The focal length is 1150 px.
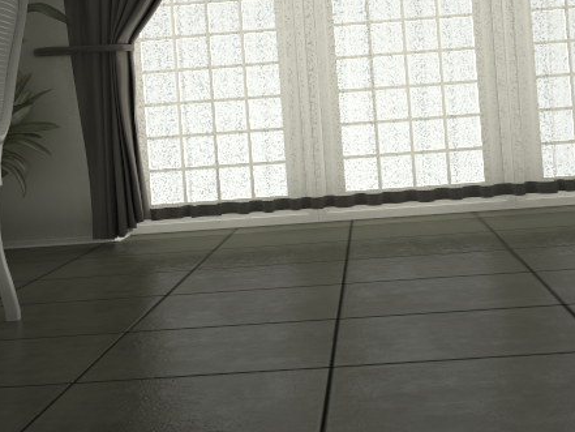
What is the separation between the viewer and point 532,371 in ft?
8.01

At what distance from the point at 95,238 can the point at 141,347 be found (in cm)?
258

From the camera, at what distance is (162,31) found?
554 centimetres

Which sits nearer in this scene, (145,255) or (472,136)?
(145,255)

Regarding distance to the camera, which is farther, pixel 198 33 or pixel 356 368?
pixel 198 33

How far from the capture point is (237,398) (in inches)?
94.6

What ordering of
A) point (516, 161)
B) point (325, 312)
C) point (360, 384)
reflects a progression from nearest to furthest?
point (360, 384), point (325, 312), point (516, 161)

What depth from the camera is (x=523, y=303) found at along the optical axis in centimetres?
322

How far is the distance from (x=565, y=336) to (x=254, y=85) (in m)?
3.07

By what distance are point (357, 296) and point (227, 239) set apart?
6.40ft

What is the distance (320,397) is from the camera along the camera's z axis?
2363 millimetres

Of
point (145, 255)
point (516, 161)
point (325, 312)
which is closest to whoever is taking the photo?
point (325, 312)

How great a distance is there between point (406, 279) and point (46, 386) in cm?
148

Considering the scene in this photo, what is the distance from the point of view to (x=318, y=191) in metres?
5.53

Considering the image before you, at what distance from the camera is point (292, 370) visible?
103 inches

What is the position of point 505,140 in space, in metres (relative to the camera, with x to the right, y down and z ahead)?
(1.05, -0.36, 5.53)

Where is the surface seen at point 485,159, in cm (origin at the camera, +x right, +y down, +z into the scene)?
(94, -27, 545)

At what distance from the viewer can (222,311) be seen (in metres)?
3.47

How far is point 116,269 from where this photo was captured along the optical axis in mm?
4626

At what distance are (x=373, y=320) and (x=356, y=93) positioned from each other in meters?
2.58

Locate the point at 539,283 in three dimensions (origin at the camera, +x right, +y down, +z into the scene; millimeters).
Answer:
(763, 204, 3517)

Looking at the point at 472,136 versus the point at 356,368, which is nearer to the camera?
the point at 356,368

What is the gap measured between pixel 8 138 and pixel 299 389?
11.0ft
